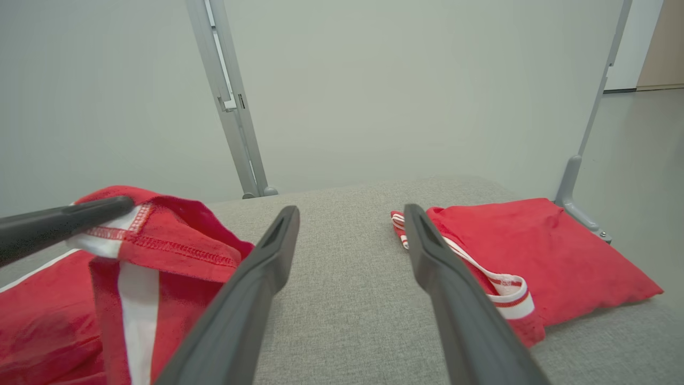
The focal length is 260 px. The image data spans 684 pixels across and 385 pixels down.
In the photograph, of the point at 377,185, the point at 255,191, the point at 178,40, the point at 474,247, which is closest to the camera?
the point at 474,247

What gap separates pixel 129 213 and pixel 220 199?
64.6cm

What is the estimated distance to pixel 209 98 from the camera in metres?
0.637

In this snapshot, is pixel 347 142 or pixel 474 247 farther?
pixel 347 142

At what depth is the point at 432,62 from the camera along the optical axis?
63.8 centimetres

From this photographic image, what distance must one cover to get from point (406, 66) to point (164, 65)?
570 millimetres

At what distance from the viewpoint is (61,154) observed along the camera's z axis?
26.41 inches

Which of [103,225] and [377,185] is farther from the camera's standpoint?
[377,185]

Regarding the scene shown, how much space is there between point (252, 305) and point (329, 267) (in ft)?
0.711

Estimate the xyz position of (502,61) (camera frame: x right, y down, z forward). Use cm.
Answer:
(40.1, -32.2, 64.5)

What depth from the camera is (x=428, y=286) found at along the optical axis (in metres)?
0.082

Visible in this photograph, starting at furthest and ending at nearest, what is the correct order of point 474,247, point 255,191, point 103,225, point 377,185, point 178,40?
point 255,191 → point 178,40 → point 377,185 → point 474,247 → point 103,225

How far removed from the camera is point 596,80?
675mm

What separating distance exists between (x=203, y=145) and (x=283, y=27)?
355 mm

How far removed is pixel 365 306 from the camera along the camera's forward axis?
233 mm

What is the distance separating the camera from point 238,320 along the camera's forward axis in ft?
0.203

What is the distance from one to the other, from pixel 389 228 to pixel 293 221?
9.72 inches

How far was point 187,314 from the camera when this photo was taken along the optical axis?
17.2 centimetres

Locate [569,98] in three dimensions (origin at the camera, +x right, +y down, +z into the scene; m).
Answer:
(0.623, -0.252, 0.696)

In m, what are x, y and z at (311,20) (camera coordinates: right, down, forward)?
(-0.067, -0.381, 0.582)

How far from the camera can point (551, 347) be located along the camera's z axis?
0.192 meters

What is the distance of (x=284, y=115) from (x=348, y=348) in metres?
0.592

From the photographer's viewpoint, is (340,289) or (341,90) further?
(341,90)
